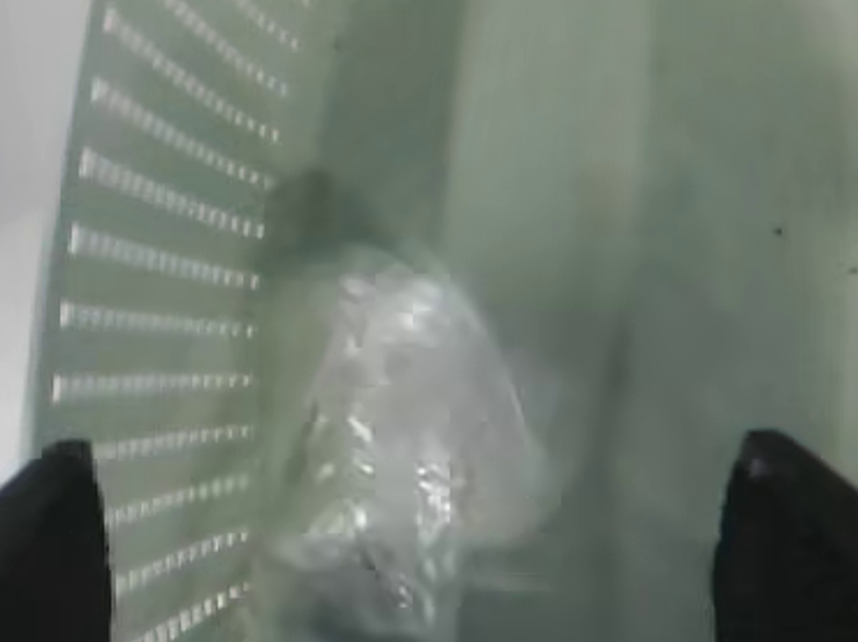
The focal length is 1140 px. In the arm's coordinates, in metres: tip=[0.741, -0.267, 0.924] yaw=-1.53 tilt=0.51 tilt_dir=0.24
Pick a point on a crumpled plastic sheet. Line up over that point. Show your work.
Crumpled plastic sheet: pixel (395, 453)
Spot straight below the gripper: (456, 390)
Offset right in the picture ≈ -0.014 m
Offset up in the picture ≈ -0.013 m
Picture right, in the arm's axes = (cos(yaw), sin(yaw)) = (cos(-1.53), sin(-1.53)) = (0.041, -0.999)
Picture up, in the arm's axes = (-sin(yaw), cos(yaw)) = (0.999, 0.041)
Move = offset right * picture right + offset up * picture up = -0.014 * (0.041, -0.999) + (-0.013) * (0.999, 0.041) = (-0.014, 0.013) m
Goal = tip + move = (0.741, -0.267) + (-0.014, 0.013) = (0.727, -0.254) m
Length of the move = sqrt((-0.014)^2 + 0.013^2) = 0.019 m
Lined up before moving (within 0.02 m)? 0.019 < 0.02, so yes
